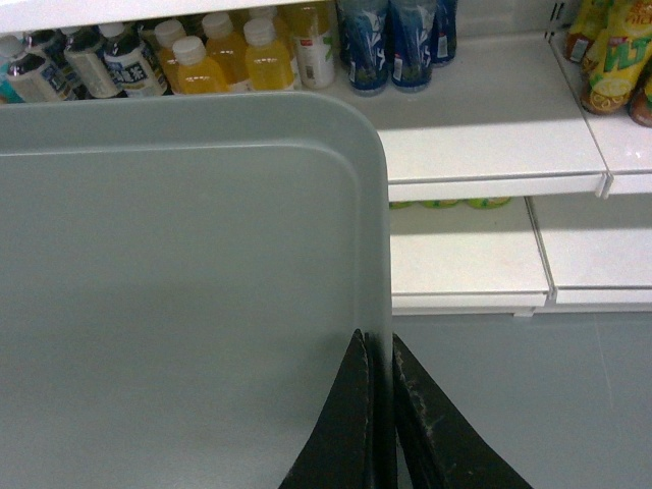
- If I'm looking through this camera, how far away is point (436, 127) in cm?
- 66.6cm
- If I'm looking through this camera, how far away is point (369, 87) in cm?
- 71.2cm
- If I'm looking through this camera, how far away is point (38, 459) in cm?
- 9.7cm
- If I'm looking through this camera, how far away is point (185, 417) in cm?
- 10.0cm
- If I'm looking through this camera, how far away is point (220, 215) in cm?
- 13.1cm
